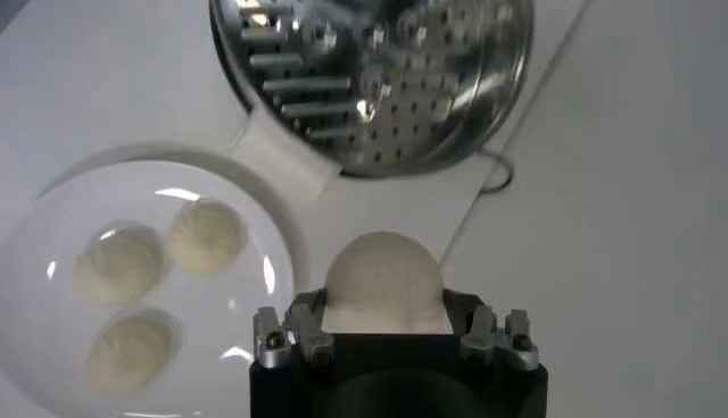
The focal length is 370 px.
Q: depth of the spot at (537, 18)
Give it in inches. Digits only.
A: 25.4
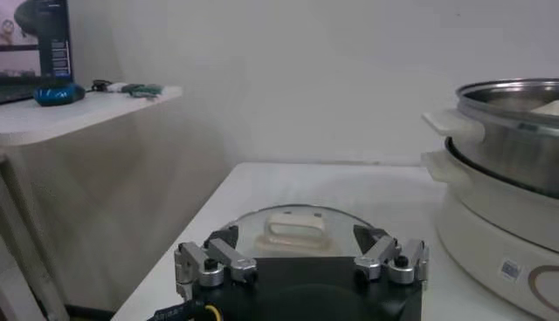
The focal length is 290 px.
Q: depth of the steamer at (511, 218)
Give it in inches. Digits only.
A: 11.5
